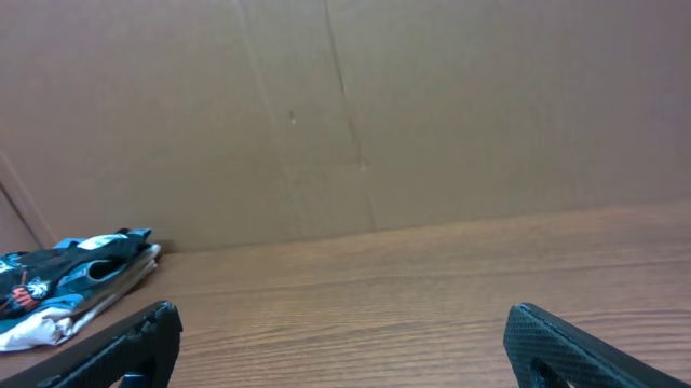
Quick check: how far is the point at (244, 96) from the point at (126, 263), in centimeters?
Looks like 38.3 cm.

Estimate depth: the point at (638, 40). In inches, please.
18.9 in from the camera.

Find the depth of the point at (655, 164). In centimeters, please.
52.9 cm from the camera.

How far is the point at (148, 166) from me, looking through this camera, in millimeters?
721 mm or so.

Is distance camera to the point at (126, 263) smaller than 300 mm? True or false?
false

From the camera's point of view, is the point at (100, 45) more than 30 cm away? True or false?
true

